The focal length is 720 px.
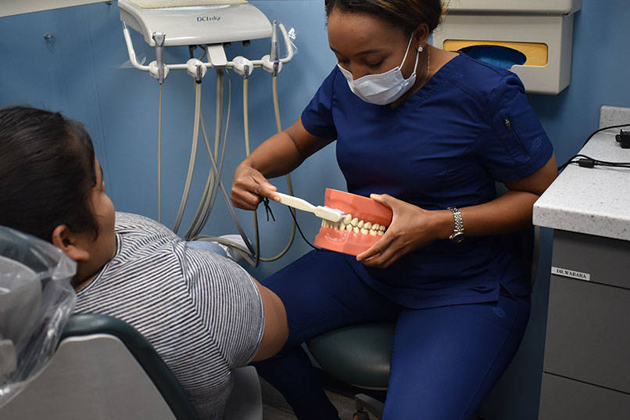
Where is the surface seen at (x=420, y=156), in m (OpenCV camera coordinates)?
(0.21, -0.11, 1.41)

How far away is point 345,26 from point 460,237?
453 millimetres

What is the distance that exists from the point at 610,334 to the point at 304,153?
2.56ft

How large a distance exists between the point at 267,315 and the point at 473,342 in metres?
0.45

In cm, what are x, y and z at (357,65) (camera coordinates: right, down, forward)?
(8, -28, 136)

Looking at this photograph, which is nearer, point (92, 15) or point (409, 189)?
point (409, 189)

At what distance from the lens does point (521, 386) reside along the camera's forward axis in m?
1.89

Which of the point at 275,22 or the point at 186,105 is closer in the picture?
the point at 275,22

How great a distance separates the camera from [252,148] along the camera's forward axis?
2150 millimetres

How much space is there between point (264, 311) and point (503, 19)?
2.83ft

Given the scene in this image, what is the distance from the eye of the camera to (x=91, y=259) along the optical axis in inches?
35.6

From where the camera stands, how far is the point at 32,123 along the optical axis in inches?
33.0

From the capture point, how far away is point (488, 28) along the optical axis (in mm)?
1563

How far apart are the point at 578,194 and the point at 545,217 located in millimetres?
96

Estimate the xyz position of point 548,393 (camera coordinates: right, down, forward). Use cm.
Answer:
(42, 33, 135)

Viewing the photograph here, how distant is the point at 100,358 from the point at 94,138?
1906mm

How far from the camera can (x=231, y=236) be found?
87.2 inches

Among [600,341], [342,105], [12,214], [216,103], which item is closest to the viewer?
[12,214]

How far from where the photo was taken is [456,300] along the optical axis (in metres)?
1.43

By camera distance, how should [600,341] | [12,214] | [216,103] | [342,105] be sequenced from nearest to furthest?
[12,214]
[600,341]
[342,105]
[216,103]

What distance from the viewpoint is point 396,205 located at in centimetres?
134

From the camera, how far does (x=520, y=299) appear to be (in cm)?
147
